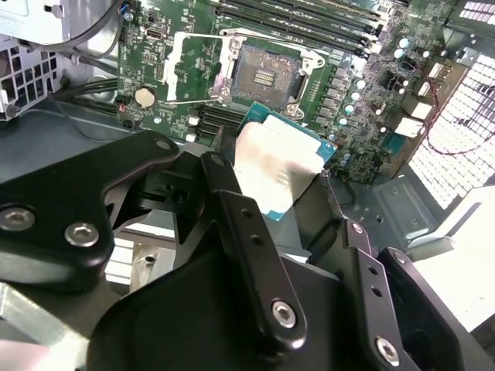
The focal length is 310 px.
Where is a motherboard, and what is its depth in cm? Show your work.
Location: (337, 66)
Edges: (118, 91), (418, 91)
Span in the image = 418 - 118 = 300 px
Physical span ~ 30.1 cm
Depth = focal length * physical span / span in the image = 310 * 30.1 / 300 = 31.1 cm
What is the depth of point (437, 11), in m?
0.267
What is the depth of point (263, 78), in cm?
30.2
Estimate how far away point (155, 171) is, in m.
0.098
